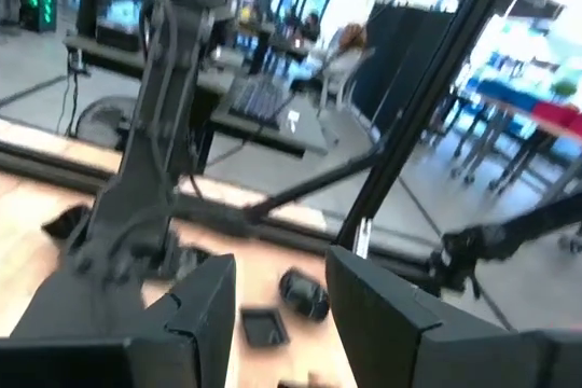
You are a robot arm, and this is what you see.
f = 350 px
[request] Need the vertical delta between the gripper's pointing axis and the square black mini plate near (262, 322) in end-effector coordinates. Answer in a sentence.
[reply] The gripper-frame vertical offset from the gripper line to the square black mini plate near (262, 322) comes out to 10.7 inches down.
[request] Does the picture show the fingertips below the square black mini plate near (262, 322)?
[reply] No.
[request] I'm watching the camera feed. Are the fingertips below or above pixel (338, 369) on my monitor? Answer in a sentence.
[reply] In the image, the fingertips are above pixel (338, 369).
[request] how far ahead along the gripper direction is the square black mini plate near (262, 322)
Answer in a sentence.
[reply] Along where the gripper points, the separation between its tips and the square black mini plate near (262, 322) is 11.6 inches.
